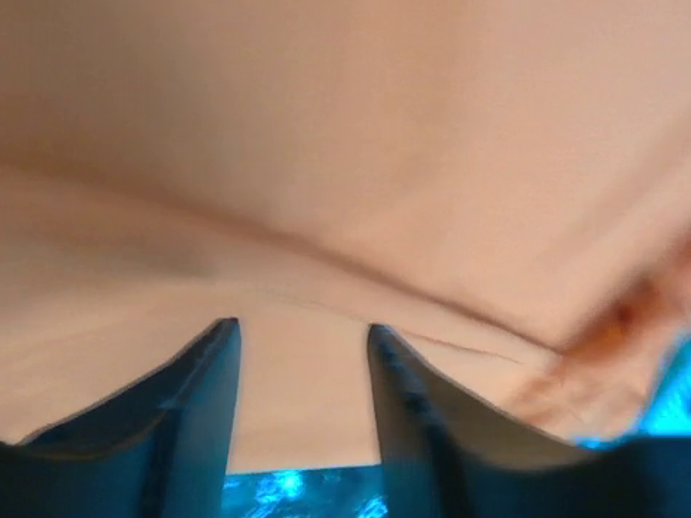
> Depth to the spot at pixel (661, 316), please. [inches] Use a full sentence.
In this image, the depth of the spot at pixel (661, 316) is roughly 16.2 in.
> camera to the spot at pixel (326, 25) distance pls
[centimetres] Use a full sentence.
Relative to the camera, the spot at pixel (326, 25) sits at a depth of 14.4 cm.
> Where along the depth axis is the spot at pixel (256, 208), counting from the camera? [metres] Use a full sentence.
From the viewpoint of this photo, the spot at pixel (256, 208) is 0.163 m away.
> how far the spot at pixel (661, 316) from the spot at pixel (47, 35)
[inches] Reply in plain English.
Straight-line distance, the spot at pixel (661, 316) to the spot at pixel (47, 35): 16.6 in.
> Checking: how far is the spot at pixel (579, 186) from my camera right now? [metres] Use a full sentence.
The camera is separated from the spot at pixel (579, 186) by 0.266 m.
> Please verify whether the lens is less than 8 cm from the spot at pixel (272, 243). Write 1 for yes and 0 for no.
0
